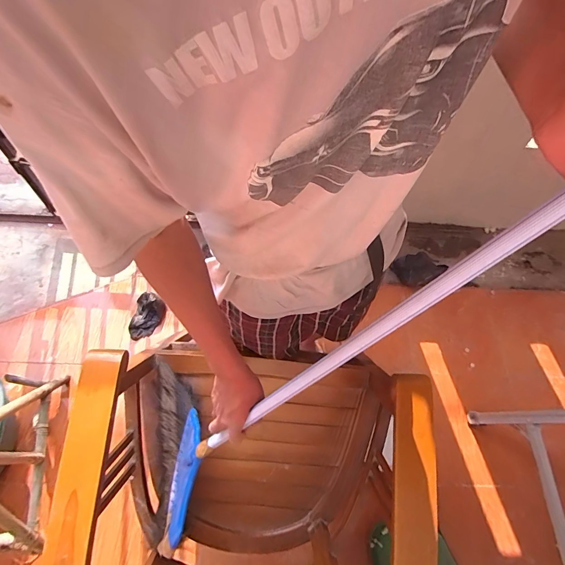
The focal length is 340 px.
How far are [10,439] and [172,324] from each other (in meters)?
0.649

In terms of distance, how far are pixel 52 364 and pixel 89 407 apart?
1016mm

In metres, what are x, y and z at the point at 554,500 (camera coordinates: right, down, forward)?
(0.813, 0.652, 1.030)

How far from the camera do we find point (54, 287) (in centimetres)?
161.4

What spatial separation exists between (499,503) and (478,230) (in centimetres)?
122.3

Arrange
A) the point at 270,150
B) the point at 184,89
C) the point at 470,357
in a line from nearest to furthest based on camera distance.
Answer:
the point at 184,89
the point at 270,150
the point at 470,357

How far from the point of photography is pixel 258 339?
0.673 meters

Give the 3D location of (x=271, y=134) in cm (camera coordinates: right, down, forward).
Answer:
(-0.8, -10.0, 23.3)

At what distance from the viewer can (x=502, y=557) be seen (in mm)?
1163

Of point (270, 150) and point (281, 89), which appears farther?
point (270, 150)

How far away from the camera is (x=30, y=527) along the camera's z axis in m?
1.035

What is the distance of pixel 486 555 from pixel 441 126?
147.1cm

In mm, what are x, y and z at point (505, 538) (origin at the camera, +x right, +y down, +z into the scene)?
(768, 884, 1188)

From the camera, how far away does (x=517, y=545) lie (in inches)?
46.36

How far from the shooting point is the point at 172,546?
0.638 meters

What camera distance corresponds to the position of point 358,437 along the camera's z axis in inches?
32.83

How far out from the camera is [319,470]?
33.01 inches

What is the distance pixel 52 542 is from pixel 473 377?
1499 mm

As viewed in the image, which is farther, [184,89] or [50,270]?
[50,270]

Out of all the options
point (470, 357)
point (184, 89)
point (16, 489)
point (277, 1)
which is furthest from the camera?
point (470, 357)

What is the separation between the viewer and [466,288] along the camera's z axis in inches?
67.91

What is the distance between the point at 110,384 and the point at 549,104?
0.683 m

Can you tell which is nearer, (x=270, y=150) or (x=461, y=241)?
(x=270, y=150)
